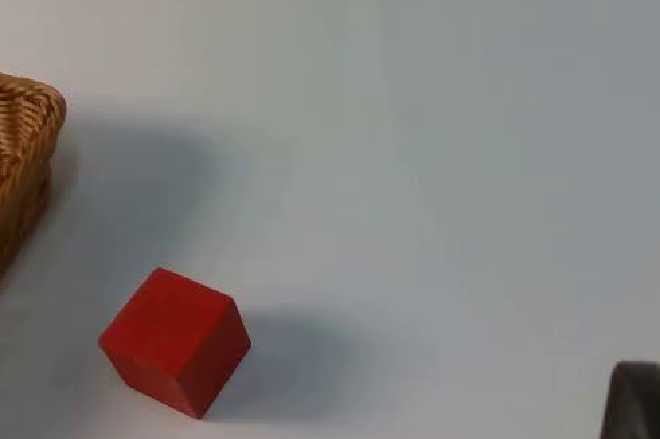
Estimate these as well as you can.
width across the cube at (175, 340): 7 centimeters.
